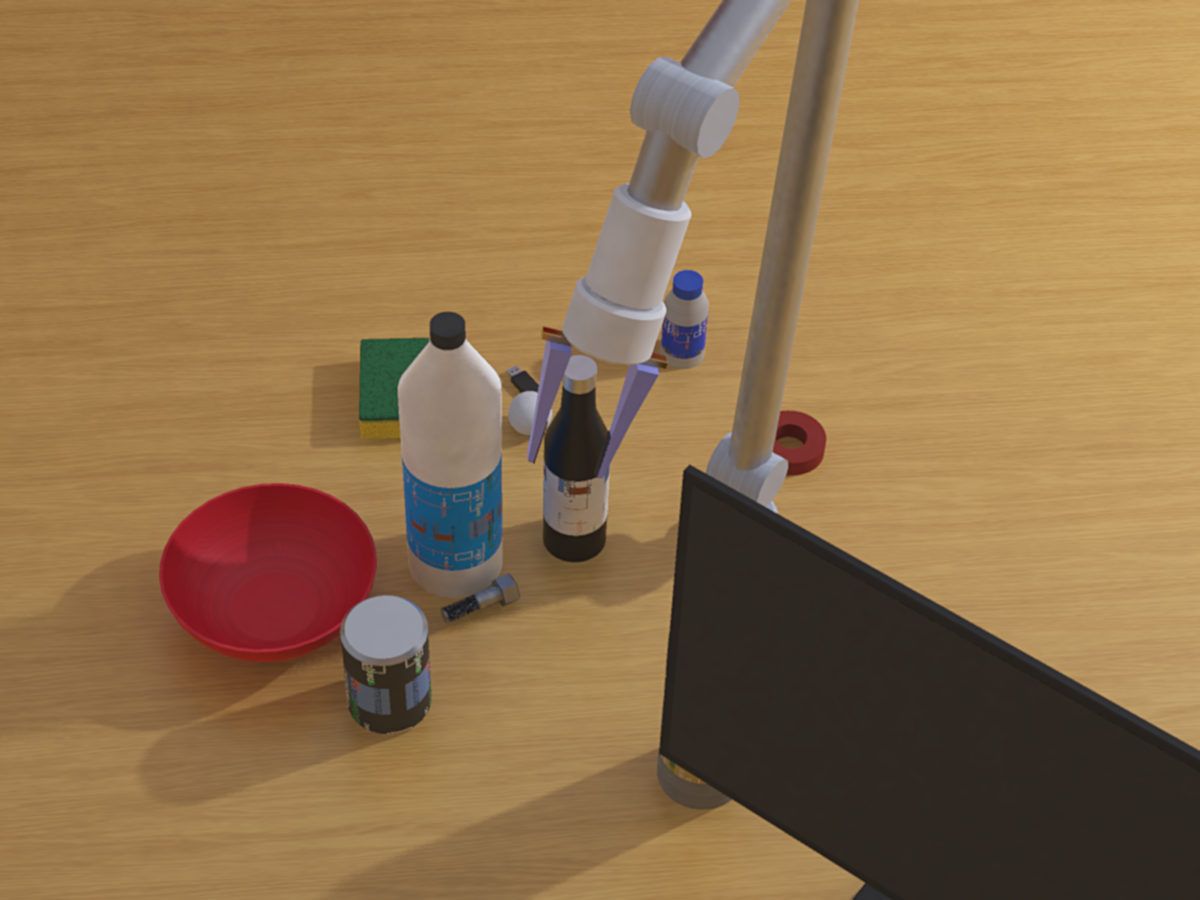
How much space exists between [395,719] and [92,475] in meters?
0.427

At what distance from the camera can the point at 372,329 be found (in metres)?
2.228

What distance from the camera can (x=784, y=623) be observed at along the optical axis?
1527mm

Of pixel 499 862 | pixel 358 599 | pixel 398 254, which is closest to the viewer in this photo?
pixel 499 862

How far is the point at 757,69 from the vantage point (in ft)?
8.292

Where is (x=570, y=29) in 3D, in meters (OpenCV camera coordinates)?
(-0.035, -0.495, 2.568)

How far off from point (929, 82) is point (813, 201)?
0.821 meters

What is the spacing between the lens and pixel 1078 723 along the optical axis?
54.83 inches

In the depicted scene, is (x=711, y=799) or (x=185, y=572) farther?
(x=185, y=572)

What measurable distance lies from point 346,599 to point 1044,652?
635 millimetres

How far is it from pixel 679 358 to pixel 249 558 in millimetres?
482

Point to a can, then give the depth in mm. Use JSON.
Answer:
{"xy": [386, 664], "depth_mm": 1819}

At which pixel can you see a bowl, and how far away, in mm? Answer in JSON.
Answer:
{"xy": [267, 571], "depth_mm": 2010}

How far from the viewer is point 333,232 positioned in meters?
2.323

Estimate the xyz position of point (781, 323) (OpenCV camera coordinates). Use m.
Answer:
(0.154, -0.107, 1.844)

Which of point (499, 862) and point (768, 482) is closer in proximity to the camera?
point (499, 862)

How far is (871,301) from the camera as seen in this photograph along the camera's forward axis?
2276mm

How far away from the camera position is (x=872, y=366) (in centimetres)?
221.3

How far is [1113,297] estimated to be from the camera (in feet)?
7.514
